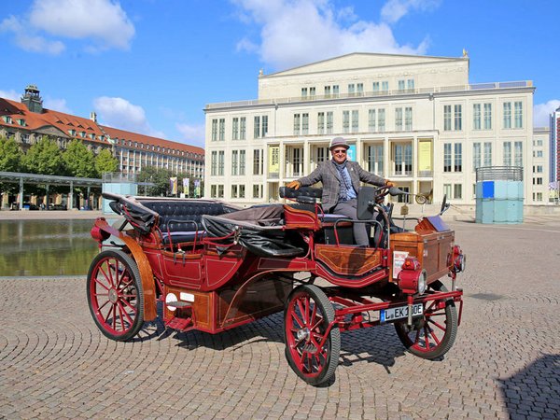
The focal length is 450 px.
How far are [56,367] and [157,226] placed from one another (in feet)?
5.69

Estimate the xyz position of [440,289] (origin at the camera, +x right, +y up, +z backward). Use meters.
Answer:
(1.65, -0.82, -4.65)

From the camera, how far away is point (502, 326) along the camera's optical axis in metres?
5.98

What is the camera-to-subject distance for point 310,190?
5.07m

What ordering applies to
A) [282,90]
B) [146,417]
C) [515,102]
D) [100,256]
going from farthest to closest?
[282,90] → [515,102] → [100,256] → [146,417]

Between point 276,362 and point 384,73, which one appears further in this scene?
point 384,73

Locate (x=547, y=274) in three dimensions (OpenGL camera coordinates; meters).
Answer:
(5.96, -1.44, -10.05)

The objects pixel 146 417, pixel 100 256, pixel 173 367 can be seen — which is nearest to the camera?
pixel 146 417

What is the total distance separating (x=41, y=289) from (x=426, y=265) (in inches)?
263

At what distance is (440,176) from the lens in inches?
2388

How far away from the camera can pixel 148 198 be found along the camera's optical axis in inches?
250

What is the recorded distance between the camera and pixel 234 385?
393 cm

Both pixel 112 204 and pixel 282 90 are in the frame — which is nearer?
pixel 112 204

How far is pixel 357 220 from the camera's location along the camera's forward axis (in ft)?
12.7

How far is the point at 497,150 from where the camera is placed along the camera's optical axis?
59312 mm

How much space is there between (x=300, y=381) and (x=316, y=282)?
4.40 meters

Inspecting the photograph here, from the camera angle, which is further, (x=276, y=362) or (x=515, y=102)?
(x=515, y=102)

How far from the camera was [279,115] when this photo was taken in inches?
2724

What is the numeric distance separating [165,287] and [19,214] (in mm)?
46911

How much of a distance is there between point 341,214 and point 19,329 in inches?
162

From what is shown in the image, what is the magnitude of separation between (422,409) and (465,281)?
636 centimetres

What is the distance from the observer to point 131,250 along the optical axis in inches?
202

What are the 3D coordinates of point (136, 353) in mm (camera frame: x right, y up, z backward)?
(-1523, -1523, -4801)
